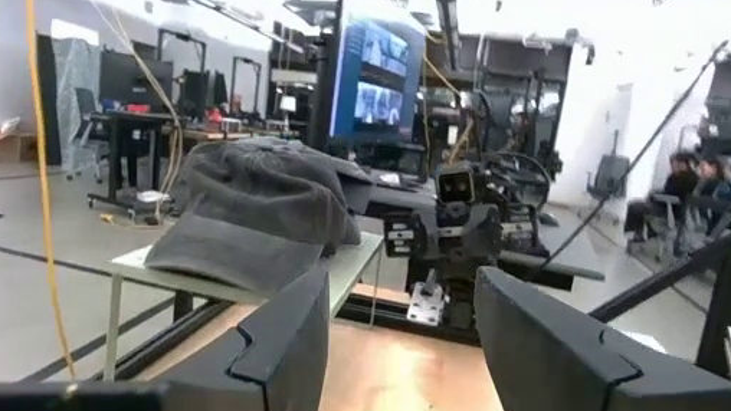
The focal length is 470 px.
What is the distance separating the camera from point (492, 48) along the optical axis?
16.879 ft

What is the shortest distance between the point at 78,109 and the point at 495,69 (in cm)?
488.1

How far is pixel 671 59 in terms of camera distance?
4.76 metres

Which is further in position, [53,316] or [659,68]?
[659,68]

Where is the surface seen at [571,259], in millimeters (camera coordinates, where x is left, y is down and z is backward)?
(-482, 126, -1096)

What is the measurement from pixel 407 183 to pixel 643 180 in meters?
4.61

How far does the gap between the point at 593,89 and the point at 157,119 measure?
4.47m

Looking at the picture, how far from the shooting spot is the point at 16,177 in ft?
16.70

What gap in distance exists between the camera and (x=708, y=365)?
68.1cm

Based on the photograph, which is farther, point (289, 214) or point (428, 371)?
point (428, 371)

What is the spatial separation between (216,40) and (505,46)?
3320mm

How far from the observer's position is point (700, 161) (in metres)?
4.62

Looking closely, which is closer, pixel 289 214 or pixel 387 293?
pixel 289 214

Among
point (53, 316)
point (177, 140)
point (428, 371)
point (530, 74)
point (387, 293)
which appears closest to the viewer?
point (428, 371)

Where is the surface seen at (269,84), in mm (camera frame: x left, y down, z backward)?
(1135, -1437, -5475)

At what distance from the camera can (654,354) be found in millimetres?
66

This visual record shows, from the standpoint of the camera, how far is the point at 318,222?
1.642 feet

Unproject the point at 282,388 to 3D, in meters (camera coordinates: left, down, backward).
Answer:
(0.012, 0.026, -0.065)

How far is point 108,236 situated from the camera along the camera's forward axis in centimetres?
368.7

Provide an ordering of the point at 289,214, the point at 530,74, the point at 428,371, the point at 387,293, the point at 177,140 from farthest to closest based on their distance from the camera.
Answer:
1. the point at 530,74
2. the point at 177,140
3. the point at 387,293
4. the point at 428,371
5. the point at 289,214

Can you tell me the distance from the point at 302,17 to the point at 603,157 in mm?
3769

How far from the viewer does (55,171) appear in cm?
560.4

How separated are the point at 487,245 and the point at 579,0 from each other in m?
5.28
